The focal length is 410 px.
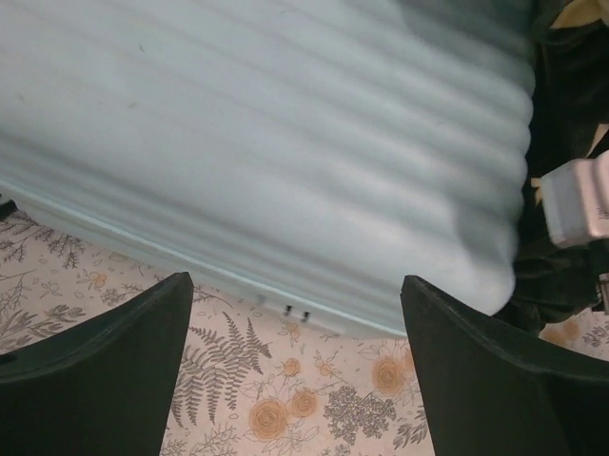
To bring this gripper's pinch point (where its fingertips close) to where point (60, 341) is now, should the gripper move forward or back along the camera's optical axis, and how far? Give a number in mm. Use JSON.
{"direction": "back", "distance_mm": 64}

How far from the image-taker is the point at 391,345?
48.4 centimetres

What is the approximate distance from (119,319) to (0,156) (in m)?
0.22

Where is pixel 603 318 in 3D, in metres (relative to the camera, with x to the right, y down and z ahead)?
(0.441, 0.134, 0.594)

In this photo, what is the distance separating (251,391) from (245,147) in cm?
28.6

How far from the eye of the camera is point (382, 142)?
26.4cm

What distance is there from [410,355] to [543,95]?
31.1cm

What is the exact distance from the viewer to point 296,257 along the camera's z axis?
23.8cm

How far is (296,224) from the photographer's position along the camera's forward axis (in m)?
0.23

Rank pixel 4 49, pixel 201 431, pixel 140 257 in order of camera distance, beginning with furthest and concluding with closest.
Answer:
1. pixel 201 431
2. pixel 140 257
3. pixel 4 49

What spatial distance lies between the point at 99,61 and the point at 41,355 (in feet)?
0.67

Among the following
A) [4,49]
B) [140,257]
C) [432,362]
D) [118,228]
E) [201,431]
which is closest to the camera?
[432,362]

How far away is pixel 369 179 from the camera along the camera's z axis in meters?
0.25

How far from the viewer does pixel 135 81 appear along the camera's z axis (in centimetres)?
23.1

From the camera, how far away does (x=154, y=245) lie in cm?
26.5

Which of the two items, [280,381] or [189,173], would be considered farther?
[280,381]

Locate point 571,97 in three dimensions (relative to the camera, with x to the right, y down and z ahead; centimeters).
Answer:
(21.5, -10.5, 32.6)

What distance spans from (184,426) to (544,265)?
0.35 m

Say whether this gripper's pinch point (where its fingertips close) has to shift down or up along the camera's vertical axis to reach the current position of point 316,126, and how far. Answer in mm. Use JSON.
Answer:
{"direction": "up", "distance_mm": 83}

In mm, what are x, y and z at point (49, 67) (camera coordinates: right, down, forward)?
(-138, -87, 221)

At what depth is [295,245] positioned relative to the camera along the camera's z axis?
228mm

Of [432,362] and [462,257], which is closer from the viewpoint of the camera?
[432,362]

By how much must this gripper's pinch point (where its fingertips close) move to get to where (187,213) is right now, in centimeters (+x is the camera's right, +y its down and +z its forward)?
(-6.2, -2.8, 7.7)

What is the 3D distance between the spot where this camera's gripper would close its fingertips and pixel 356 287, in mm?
107

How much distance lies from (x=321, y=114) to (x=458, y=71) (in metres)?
0.12

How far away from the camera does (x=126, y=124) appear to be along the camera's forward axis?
8.75 inches
